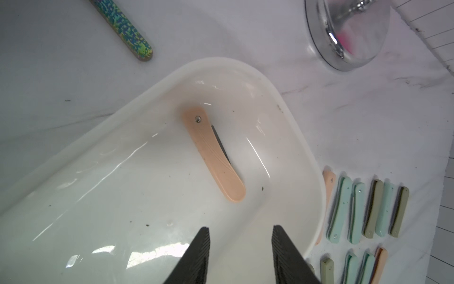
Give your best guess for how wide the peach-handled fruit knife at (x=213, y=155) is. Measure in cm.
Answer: 2.1 centimetres
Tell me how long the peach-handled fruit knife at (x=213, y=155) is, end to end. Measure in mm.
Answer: 104 millimetres
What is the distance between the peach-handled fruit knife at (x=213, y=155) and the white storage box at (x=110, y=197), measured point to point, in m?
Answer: 0.087 metres
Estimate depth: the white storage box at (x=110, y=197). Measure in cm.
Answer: 12.5 centimetres
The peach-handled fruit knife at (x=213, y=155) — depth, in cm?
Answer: 15.4 centimetres
